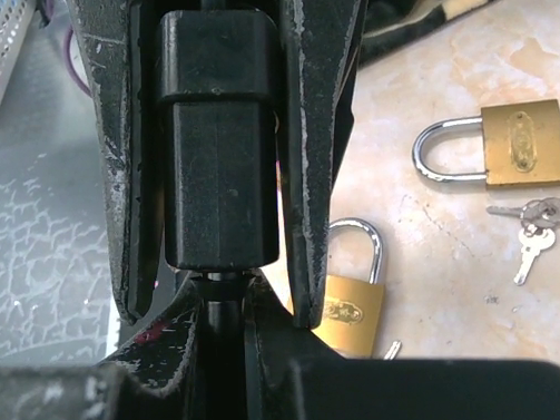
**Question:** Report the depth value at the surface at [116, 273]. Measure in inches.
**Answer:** That's 3.6 inches.

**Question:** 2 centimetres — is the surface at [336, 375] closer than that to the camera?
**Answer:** No

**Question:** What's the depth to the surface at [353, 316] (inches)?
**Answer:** It's 13.0 inches away.

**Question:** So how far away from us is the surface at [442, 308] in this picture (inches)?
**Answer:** 13.0 inches from the camera.

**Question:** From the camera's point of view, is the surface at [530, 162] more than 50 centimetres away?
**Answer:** No

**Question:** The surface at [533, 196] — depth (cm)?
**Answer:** About 34.0 centimetres.

